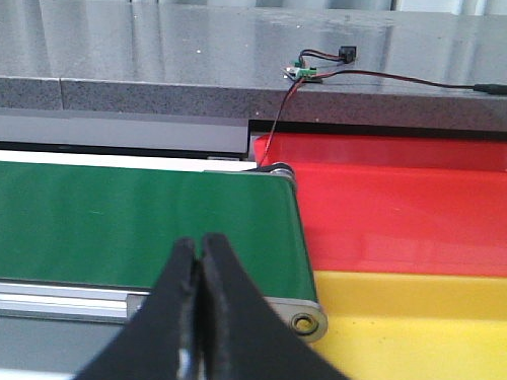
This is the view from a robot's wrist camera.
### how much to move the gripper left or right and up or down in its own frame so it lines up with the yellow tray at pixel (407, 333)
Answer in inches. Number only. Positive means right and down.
+5.7, +7.1

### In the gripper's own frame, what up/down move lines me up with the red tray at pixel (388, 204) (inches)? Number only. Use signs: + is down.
+6.8

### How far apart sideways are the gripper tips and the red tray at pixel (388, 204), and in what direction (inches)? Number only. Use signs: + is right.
+7.6

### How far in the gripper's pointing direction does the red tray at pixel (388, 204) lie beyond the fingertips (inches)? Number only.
14.3

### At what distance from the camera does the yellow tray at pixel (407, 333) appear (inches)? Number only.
13.9

